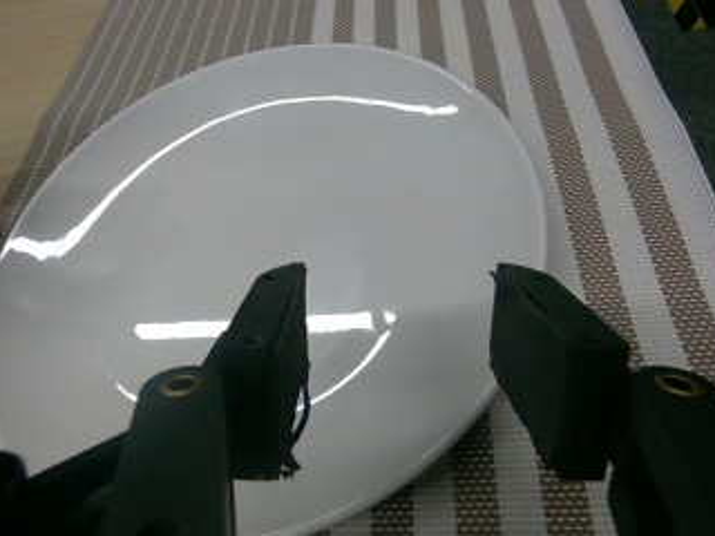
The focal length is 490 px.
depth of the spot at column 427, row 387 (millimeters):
142
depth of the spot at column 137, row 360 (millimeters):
171
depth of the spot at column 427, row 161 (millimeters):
193
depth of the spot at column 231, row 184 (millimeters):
210
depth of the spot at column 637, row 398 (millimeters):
64
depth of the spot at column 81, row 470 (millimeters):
61
